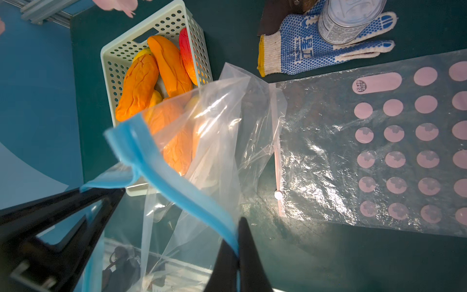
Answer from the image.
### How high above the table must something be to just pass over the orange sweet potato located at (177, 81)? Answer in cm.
7.0 centimetres

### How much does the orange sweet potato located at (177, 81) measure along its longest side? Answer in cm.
12.7 centimetres

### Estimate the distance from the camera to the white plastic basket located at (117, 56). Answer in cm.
40.7 centimetres

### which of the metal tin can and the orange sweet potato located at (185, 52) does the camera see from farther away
the orange sweet potato

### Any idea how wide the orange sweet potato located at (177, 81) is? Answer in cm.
5.2 centimetres

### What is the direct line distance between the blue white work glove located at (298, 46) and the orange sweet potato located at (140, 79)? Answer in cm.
33.0 centimetres

